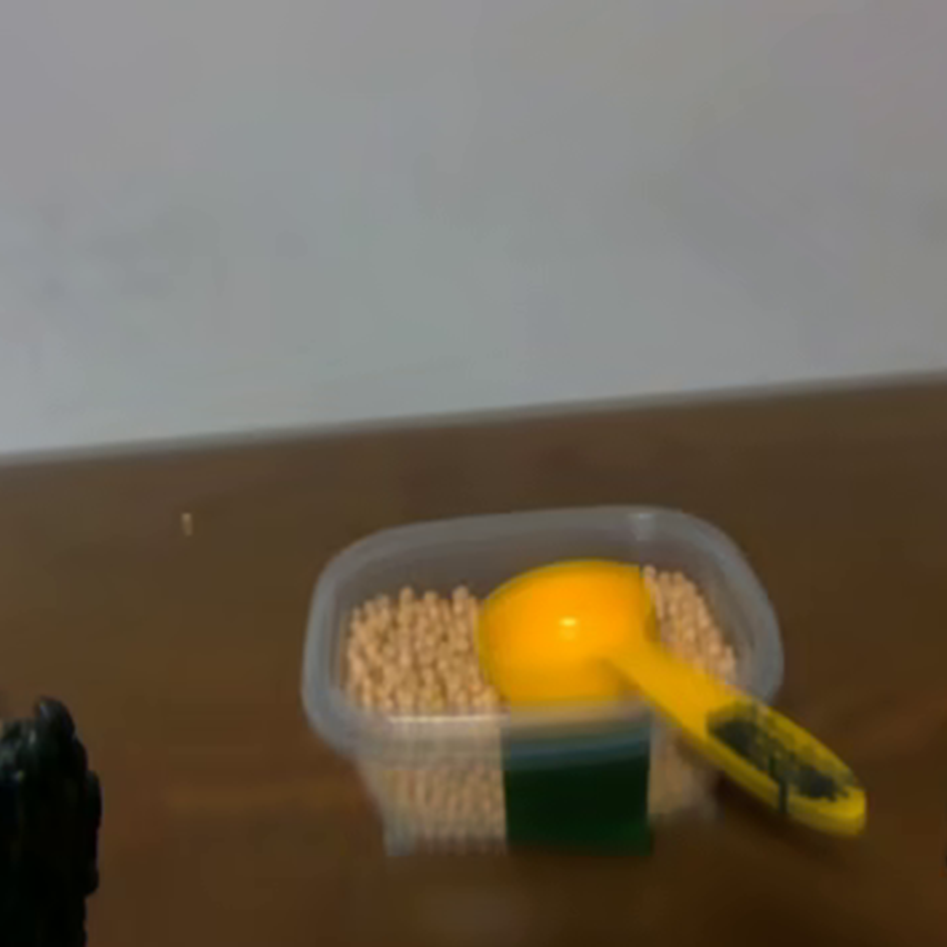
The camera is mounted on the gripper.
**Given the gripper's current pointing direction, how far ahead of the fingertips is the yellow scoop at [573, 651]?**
Approx. 174mm

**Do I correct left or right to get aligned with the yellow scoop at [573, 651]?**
Right

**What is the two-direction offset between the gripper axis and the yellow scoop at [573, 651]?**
Right 23mm; down 106mm

